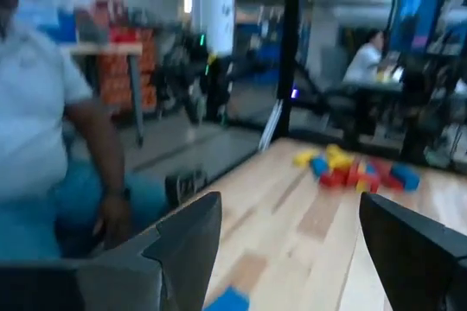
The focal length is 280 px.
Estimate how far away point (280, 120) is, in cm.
81.2
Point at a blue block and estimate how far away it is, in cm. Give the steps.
Position in the image: (404, 174)
Endpoints: (395, 164), (416, 188)
Apparent size = sqrt((416 - 395)**2 + (188 - 164)**2) = 32 px
Actual size ~ 6.9 cm
Distance from the camera = focal length * actual size / apparent size = 280 * 6.9 / 32 = 60.4 cm
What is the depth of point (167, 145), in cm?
318.2
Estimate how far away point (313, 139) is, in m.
0.81
